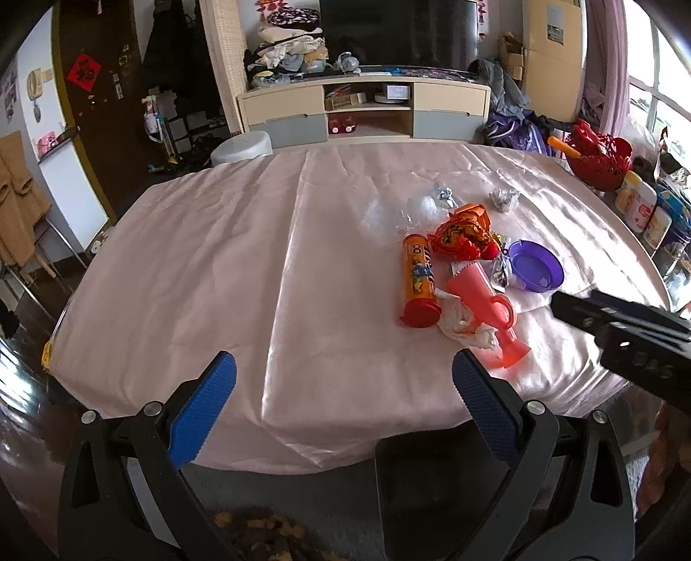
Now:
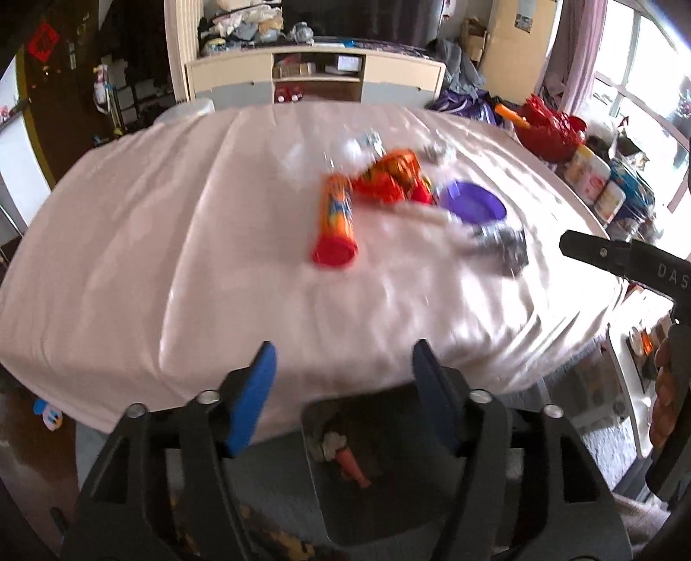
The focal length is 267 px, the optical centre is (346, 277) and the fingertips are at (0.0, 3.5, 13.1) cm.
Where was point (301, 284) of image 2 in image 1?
[391, 344]
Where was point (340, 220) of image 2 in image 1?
[425, 284]
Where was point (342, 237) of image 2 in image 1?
[427, 301]
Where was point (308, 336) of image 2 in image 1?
[401, 392]
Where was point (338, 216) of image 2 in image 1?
[423, 280]
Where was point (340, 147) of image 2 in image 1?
[416, 204]
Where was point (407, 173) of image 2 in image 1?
[482, 232]
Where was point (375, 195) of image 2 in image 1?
[454, 256]
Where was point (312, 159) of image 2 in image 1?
[389, 214]
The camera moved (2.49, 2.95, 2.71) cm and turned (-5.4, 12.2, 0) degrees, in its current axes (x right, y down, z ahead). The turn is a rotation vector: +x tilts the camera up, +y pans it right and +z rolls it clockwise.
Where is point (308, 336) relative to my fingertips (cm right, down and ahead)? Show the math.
Match in image 1: (401, 392)
Lens distortion: too large to triangulate
Estimated depth ~ 16.8 cm
Right of the camera = (x - centre x) * depth / focal length = (308 - 346) * 16.8 / 267 = -2.4 cm
Down from the camera = (y - centre y) * depth / focal length = (336 - 277) * 16.8 / 267 = 3.7 cm
From the fingertips = (right, down, depth) - fingertips = (-2.4, 3.7, 16.8) - (0.0, 3.5, 13.1) = (-2.4, 0.2, 3.7) cm
Would the fingertips close on that exact spot? no
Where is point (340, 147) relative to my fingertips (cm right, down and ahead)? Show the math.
Match in image 1: (416, 204)
Lens distortion: too large to triangulate
Estimated depth ~ 26.1 cm
Right of the camera ~ -0.6 cm
Down from the camera ~ -13.9 cm
From the fingertips = (right, down, depth) - fingertips = (-0.6, -13.9, 26.1) - (0.0, 3.5, 13.1) = (-0.6, -17.4, 13.0) cm
Would the fingertips close on that exact spot? no
